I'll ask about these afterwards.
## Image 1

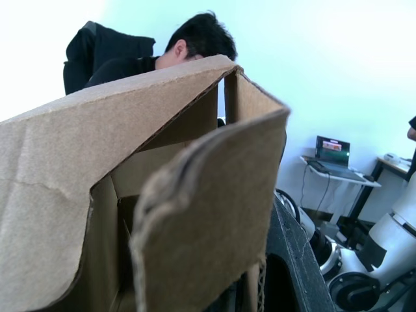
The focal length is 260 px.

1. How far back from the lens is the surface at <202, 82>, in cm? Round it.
7 cm
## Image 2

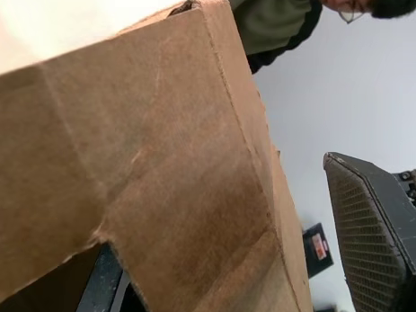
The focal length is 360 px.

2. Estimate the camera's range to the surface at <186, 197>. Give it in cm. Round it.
7 cm
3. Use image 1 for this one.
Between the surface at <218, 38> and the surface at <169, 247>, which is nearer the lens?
The surface at <169, 247>
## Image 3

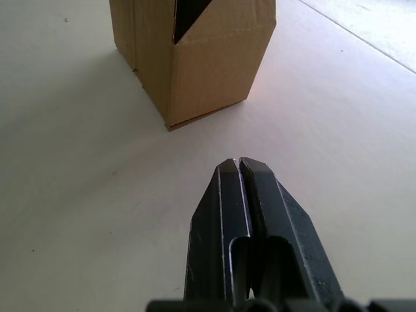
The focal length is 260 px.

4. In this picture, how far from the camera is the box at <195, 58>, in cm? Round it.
14 cm
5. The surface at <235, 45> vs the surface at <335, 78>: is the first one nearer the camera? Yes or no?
Yes
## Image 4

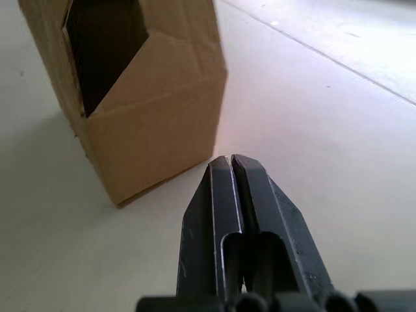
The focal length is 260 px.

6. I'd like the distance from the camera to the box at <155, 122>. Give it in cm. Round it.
11 cm
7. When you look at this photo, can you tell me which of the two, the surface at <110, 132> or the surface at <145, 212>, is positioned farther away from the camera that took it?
The surface at <145, 212>
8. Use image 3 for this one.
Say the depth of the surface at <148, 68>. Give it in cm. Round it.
17 cm
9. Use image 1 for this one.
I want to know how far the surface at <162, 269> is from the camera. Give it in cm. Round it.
7 cm
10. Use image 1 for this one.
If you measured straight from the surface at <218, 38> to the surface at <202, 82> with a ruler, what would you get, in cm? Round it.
95 cm
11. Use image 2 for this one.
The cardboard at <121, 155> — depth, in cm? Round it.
6 cm
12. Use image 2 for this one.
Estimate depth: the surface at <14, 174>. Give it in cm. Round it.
6 cm
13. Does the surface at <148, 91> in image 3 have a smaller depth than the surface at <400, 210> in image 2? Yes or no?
No
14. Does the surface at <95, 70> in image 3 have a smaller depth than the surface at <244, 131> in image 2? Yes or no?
No
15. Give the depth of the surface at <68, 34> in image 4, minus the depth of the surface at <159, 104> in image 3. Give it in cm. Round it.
-8 cm
